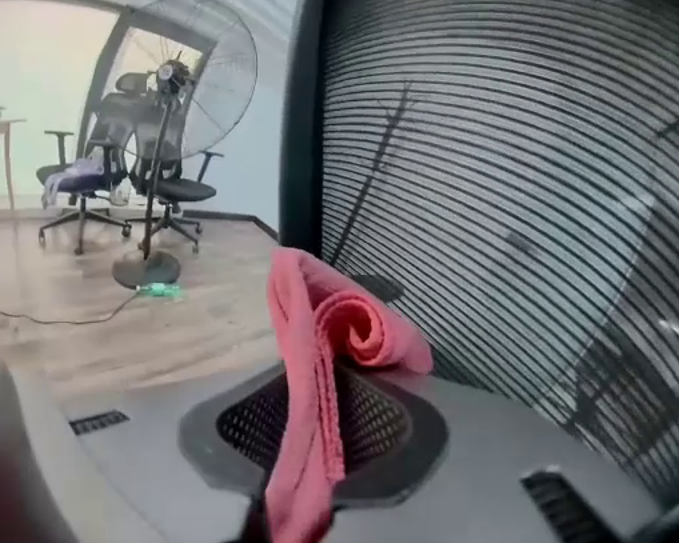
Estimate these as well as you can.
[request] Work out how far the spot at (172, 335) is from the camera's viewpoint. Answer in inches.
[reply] 28.0 inches.
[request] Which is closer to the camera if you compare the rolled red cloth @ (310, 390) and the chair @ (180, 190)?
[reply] The rolled red cloth.
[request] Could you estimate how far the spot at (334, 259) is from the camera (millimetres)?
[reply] 116 millimetres.
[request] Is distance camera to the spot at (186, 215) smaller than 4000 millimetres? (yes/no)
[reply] Yes.
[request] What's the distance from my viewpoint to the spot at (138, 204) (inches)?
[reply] 39.1 inches.
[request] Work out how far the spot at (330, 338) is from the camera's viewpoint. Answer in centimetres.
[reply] 9.4 centimetres.
